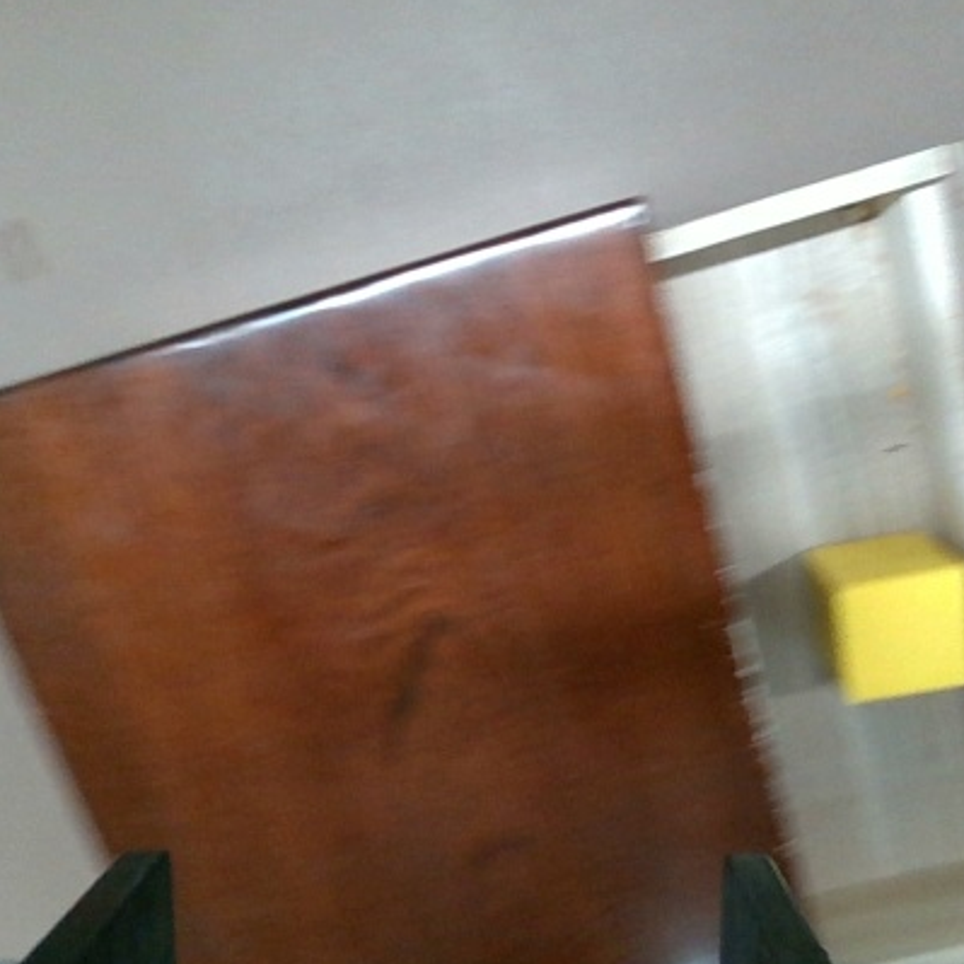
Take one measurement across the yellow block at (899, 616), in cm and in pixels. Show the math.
Real size ~ 6.4 cm
Edges: (886, 537), (912, 695)
Size in the image = sqrt((912 - 886)**2 + (695 - 537)**2) = 160 px
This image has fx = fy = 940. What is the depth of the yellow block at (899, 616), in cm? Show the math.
Distance = focal length * real size / size in the image = 940 * 6.4 / 160 = 37.6 cm
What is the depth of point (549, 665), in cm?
32.4
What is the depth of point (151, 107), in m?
0.486
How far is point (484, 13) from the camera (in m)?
0.461
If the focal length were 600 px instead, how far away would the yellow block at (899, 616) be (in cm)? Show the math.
Distance = focal length * real size / size in the image = 600 * 6.4 / 160 = 24.0 cm
